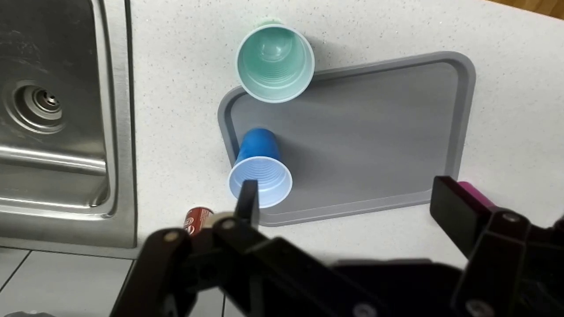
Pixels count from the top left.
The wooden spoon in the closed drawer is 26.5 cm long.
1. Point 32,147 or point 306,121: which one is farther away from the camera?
I think point 32,147.
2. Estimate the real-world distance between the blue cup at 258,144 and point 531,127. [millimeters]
Roughly 487 mm in a straight line.
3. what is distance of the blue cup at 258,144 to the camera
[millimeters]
Looks like 491 mm.
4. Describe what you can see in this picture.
A light speckled countertop beside a metal sink holds a gray tray, with a mint green cup overlapping its edge and a blue cup lying on its side, while dark gripper fingers show at the bottom.
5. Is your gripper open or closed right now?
It's open.
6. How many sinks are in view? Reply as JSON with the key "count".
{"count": 1}
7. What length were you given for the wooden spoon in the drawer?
The wooden spoon is 26.5 cm long.
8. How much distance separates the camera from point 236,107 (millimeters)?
Around 520 mm.
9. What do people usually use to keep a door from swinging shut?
A doorstop.
